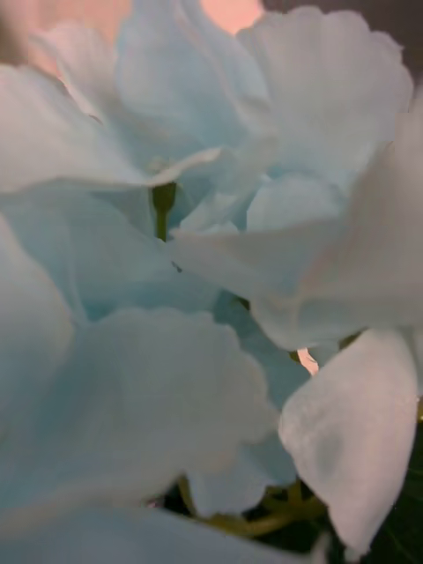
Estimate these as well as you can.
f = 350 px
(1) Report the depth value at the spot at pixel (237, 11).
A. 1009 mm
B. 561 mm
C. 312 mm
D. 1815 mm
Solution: C
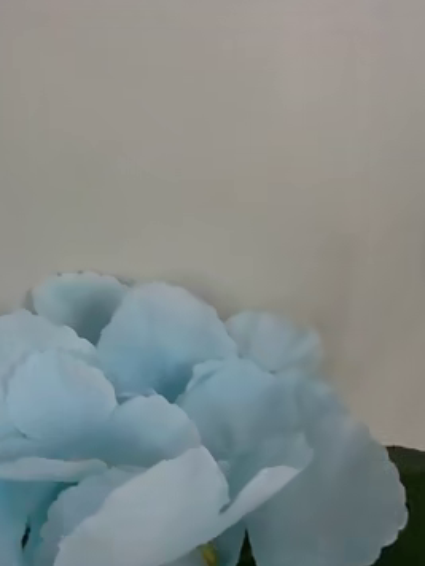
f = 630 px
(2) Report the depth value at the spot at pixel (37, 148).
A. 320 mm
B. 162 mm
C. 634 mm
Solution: B
